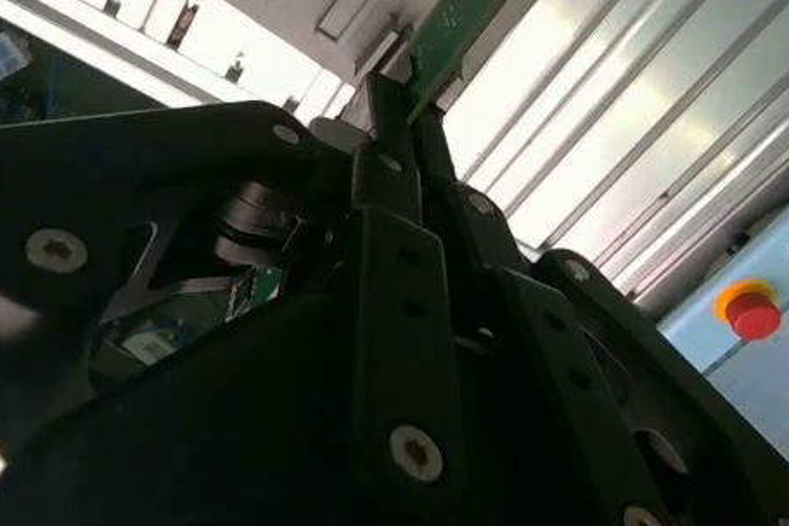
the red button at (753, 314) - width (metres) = 0.031
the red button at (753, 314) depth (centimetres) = 41.5
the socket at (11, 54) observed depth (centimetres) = 130.5
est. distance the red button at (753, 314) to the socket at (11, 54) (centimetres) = 129.6
